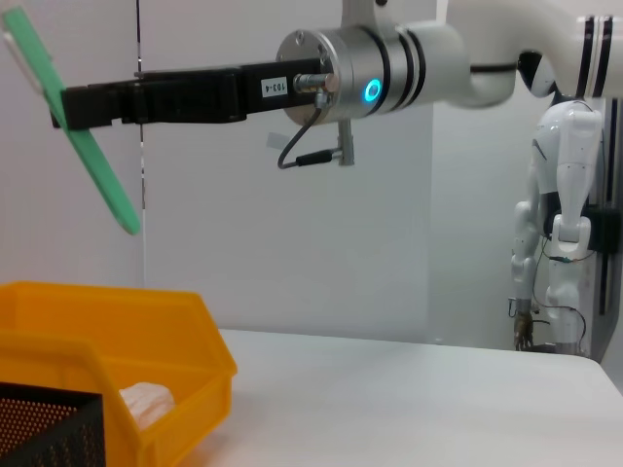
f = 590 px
- Which is at less depth: point (244,132) or point (304,388)?
[a] point (244,132) [b] point (304,388)
- [b]
- Say how far point (439,197) is from point (345,302).
[a] 36.9 inches [b] 72.1 inches [c] 18.9 inches
- [b]
- What's the distance from my viewpoint to point (60,17)?
[a] 39.6 inches [b] 26.2 inches
- [b]
- Depth comparison between point (593,230) and point (321,263): which is farther?
[a] point (593,230) [b] point (321,263)
- [a]
- depth of point (439,197) relative to point (345,302), how much more
[a] 68.4 inches [b] 130.7 inches
- [a]
